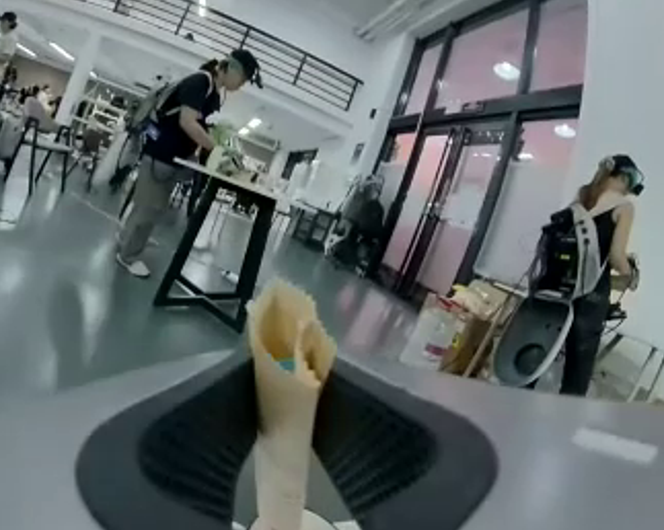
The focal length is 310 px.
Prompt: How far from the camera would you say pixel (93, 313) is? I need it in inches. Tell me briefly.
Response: Pixel (93, 313) is at a depth of 43.5 inches.

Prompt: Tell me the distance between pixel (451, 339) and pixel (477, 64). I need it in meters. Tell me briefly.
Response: A straight line from pixel (451, 339) to pixel (477, 64) would be 3.866 meters long.

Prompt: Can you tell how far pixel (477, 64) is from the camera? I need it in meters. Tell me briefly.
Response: From the viewpoint of this photo, pixel (477, 64) is 3.683 meters away.

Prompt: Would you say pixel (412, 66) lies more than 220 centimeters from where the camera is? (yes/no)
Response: Yes

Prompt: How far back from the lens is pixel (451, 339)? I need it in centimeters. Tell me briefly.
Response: From the viewpoint of this photo, pixel (451, 339) is 201.3 centimeters away.

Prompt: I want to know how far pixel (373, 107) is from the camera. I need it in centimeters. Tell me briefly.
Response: The distance between the lens and pixel (373, 107) is 530.8 centimeters.

